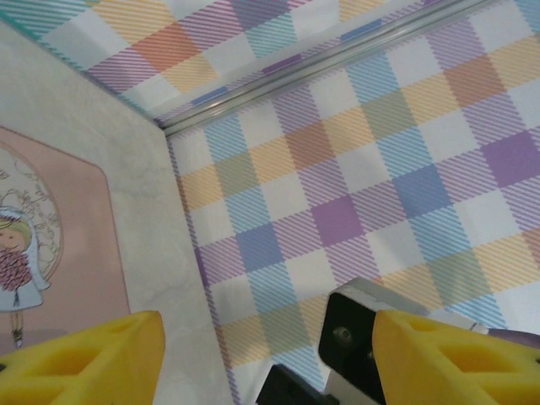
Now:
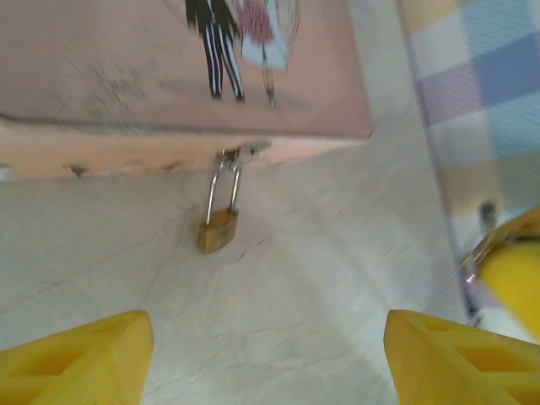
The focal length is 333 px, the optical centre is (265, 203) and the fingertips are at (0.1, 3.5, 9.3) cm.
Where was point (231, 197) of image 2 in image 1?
out of view
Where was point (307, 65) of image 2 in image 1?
[67, 292]
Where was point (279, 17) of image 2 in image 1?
[40, 256]
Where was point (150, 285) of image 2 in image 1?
out of view
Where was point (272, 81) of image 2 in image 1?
[22, 321]
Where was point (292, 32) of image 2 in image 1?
[53, 265]
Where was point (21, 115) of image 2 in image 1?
out of view
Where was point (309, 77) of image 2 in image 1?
[67, 302]
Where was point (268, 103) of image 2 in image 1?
[14, 345]
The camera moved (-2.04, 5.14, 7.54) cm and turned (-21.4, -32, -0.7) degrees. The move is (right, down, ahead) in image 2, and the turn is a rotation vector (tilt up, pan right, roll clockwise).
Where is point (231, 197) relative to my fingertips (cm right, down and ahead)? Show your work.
Match in image 1: out of view, so can't triangulate
Depth by eye ≈ 26.1 cm
Right of the camera = (x − centre x) × depth / focal length = (231 − 265) × 26.1 / 333 = -2.7 cm
Down from the camera = (y − centre y) × depth / focal length = (197 − 203) × 26.1 / 333 = -0.5 cm
Offset = (right, down, depth) − fingertips = (-2.7, -0.5, 26.1) − (0.1, 3.5, 9.3) = (-2.8, -4.0, 16.8) cm
Between the fingers? no
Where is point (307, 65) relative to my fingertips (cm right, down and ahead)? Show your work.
Match in image 1: (67, 292)
Lens distortion: small
Corrected for the turn = (67, 292) rotated by (21.4, 32, 0.7) degrees = (276, 158)
Shift in y = 158 − 65 = 93 px
Pixels from centre = 158 − 203 = -45 px
Depth = (focal length × move down − pixels from centre × move ahead) / shift = (333 × 5.14 − (-45) × 7.54) / 93 = (1711.62 − (-339.3)) / 93 = 2050.92 / 93 = 22.1 cm
Right of the camera = (x − centre x) × depth / focal length = (307 − 265) × 22.1 / 333 = 2.8 cm
Down from the camera = (y − centre y) × depth / focal length = (65 − 203) × 22.1 / 333 = -9.2 cm
Offset = (right, down, depth) − fingertips = (2.8, -9.2, 22.1) − (0.1, 3.5, 9.3) = (2.7, -12.7, 12.8) cm
Between the fingers? no
